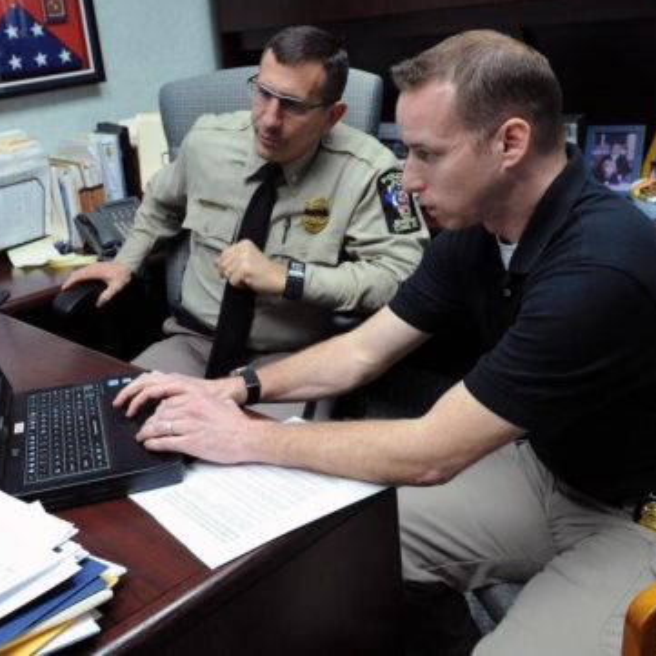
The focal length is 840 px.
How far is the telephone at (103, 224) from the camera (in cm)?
238.9
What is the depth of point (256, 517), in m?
1.021
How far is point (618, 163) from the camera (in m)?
2.281
